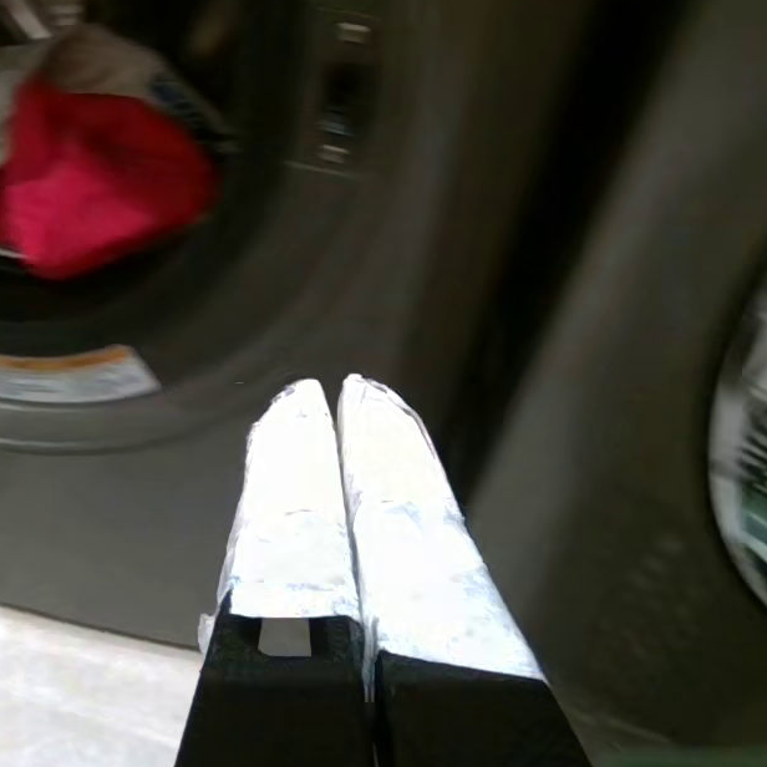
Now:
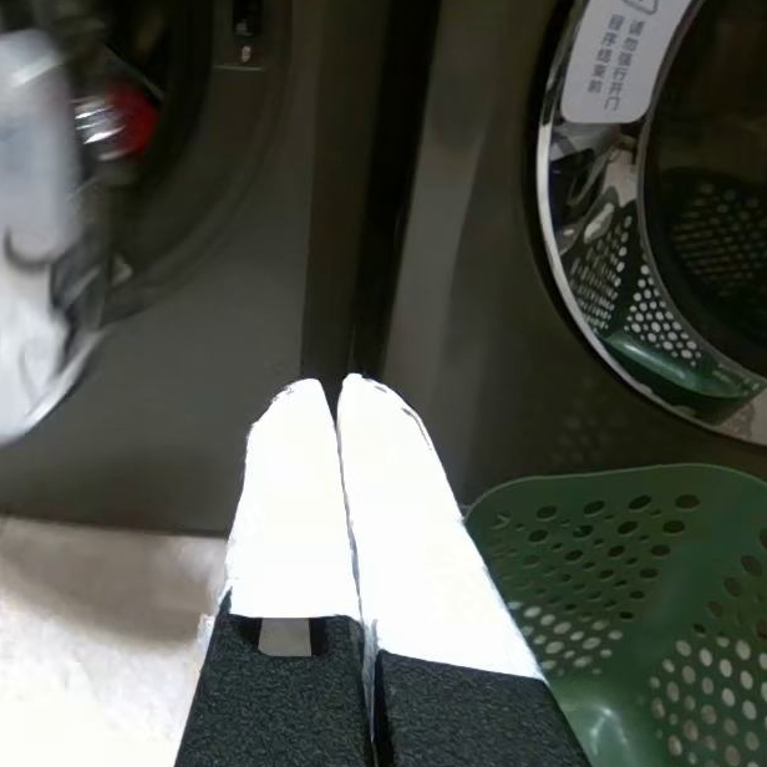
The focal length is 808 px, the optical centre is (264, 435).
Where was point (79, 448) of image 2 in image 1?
[76, 557]
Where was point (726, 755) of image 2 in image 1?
out of view
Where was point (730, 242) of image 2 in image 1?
out of view
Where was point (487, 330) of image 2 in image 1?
[609, 537]
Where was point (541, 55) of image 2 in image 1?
out of view
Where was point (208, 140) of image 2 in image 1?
[270, 252]
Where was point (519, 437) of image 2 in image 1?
[622, 646]
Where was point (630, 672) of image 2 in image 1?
out of view
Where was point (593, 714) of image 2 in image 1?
out of view
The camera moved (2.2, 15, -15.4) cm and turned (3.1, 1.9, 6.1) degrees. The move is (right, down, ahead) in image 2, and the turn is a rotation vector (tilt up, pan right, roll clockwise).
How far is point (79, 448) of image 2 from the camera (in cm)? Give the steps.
Same point in image 1: (76, 557)
Lens distortion: small
With the camera's turn undone = (76, 557) rotated by (-3.1, -1.9, -6.1) degrees = (62, 624)
Parallax in y = 624 − 448 = 176 px
Pixels from centre = 624 − 435 = 189 px
Depth = (focal length × move down − pixels from centre × move ahead) / parallax = (808 × 15 − 189 × (-15.4)) / 176 = (12120 − (-2910.6)) / 176 = 15030.6 / 176 = 85.4 cm
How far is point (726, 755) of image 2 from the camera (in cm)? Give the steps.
Same point in image 1: out of view, so can't triangulate
Depth by eye ≈ 69.2 cm
